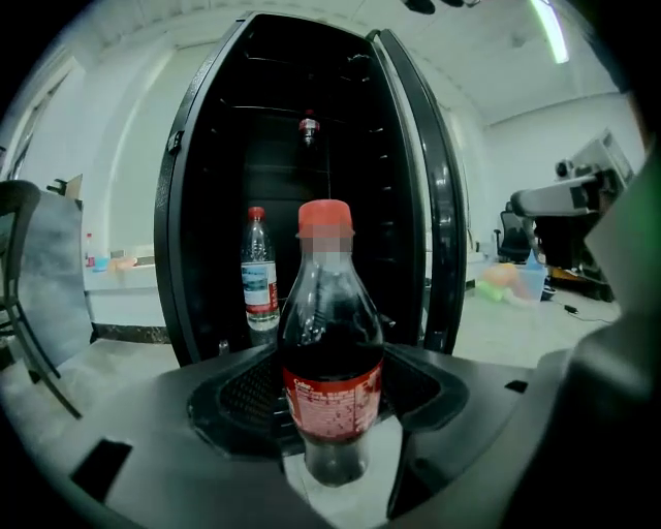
Pixel 296,127 and pixel 323,220: which of them is farther from the lens?
1: pixel 296,127
2: pixel 323,220
Answer: 1
For pixel 276,314 and pixel 441,214, which is farther from the camera?
1: pixel 441,214
2: pixel 276,314
Answer: 2
Pixel 331,213 nearer to the lens than pixel 290,216?
1: No
2: Yes
Answer: 2
Quick check: how far is pixel 441,214 from pixel 331,213?
1: 9.8 cm
2: 14.7 cm
3: 22.2 cm
Answer: 3
Please give distance of pixel 296,127 from pixel 323,220.
1: 191.1 cm
2: 86.6 cm
3: 58.3 cm
4: 128.7 cm
Answer: 3
How far is pixel 276,314 from pixel 290,216?
1: 31.0 cm
2: 48.1 cm
Answer: 1
Give me the range from the camera to pixel 302,320.
1: 6.8 cm
2: 10.5 cm
3: 16.4 cm
Answer: 1
